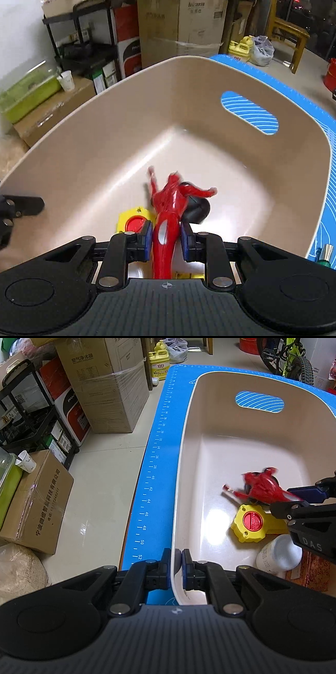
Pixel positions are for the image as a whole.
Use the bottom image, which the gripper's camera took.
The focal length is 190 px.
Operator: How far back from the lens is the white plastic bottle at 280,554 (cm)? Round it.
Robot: About 16 centimetres
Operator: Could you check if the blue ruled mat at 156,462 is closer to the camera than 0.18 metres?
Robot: No
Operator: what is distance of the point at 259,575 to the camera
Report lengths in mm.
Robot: About 76 millimetres
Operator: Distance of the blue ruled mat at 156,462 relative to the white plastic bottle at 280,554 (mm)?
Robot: About 221 millimetres
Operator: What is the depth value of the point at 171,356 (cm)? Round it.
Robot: About 128 centimetres
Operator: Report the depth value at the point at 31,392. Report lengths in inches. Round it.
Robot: About 24 inches
